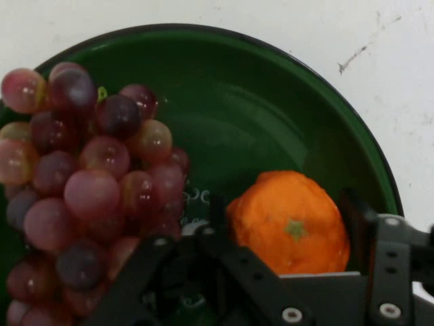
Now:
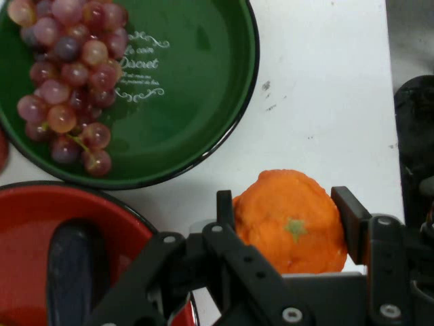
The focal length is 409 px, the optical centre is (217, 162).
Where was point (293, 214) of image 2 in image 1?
moved
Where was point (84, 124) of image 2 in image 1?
out of view
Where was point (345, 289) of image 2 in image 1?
on the gripper
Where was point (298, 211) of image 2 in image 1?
moved
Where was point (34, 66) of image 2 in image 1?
[18, 268]
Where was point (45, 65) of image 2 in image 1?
[35, 271]
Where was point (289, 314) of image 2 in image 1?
on the gripper
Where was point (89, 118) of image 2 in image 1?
out of view
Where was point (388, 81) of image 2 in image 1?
out of view
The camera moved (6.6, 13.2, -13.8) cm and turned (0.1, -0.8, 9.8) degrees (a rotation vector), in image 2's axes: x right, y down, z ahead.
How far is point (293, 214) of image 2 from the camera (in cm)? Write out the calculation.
In image 1: it moved, so can't triangulate
Depth by eye ≈ 17.1 cm
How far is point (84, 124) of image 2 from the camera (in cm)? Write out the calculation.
In image 1: out of view, so can't triangulate
Depth by eye ≈ 32.0 cm
